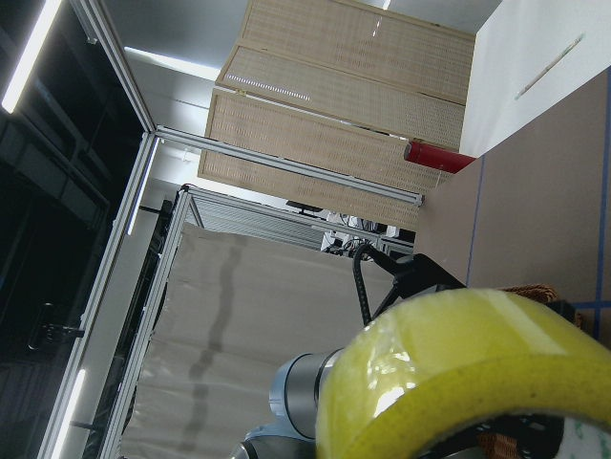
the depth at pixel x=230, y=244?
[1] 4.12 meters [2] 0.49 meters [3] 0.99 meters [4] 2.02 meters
4
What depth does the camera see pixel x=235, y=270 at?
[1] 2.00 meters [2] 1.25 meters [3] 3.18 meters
1
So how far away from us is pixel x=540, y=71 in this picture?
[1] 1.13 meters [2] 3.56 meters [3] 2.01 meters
1
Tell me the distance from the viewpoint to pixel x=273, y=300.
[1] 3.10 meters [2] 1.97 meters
2
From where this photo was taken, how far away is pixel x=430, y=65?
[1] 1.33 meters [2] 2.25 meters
2
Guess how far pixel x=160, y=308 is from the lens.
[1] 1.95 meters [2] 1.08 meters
1
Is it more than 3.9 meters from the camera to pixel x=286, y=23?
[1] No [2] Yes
1
